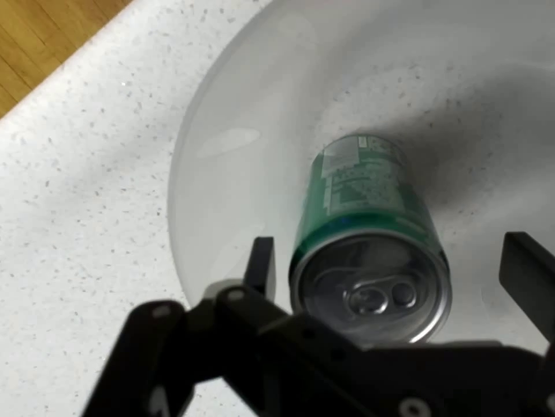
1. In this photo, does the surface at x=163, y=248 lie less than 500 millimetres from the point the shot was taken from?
yes
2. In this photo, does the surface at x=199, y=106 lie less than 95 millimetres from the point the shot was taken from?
no
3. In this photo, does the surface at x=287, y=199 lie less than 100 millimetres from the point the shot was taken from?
no
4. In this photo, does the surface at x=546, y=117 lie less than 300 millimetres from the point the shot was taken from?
yes
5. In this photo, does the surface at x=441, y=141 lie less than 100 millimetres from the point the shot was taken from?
no
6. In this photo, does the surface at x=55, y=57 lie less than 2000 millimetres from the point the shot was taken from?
yes
